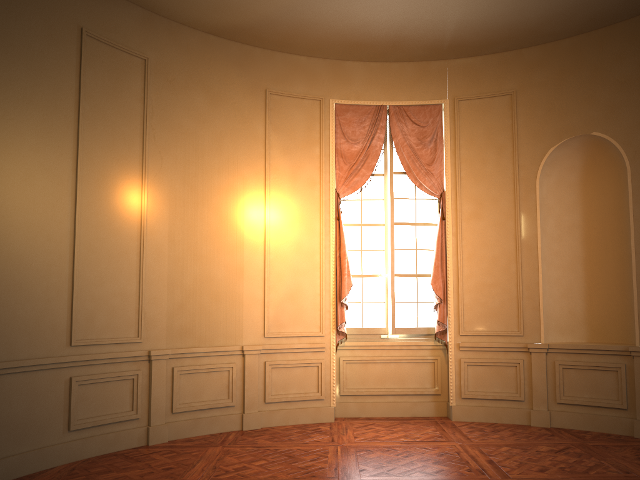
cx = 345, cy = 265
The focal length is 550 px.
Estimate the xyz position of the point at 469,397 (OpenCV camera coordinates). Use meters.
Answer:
(1.40, 1.50, 6.27)

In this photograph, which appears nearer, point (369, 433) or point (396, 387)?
point (369, 433)

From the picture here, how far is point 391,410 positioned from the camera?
258 inches

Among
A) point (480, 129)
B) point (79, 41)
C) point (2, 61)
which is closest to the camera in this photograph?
point (2, 61)

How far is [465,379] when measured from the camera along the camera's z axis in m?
6.31

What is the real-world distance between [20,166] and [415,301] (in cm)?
426

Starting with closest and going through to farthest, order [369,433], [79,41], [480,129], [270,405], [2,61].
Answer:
[2,61], [79,41], [369,433], [270,405], [480,129]

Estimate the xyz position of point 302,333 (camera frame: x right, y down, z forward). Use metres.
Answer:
(-0.48, 0.77, 6.26)

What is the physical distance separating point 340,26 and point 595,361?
442 centimetres

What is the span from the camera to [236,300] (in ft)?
19.6

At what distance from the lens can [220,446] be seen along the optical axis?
17.0 feet

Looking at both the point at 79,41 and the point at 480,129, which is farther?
the point at 480,129

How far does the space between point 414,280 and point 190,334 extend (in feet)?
8.69

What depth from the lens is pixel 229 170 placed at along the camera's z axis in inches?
238

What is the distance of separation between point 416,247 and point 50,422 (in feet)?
13.8

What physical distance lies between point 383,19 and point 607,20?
2338 millimetres

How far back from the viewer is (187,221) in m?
5.71

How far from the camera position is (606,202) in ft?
20.3

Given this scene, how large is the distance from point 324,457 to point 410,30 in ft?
14.6

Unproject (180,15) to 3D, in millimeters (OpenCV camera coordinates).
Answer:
(-1683, -2549, 5645)

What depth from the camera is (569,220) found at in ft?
21.0

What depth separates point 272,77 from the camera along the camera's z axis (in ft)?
20.9

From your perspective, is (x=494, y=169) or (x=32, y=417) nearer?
(x=32, y=417)
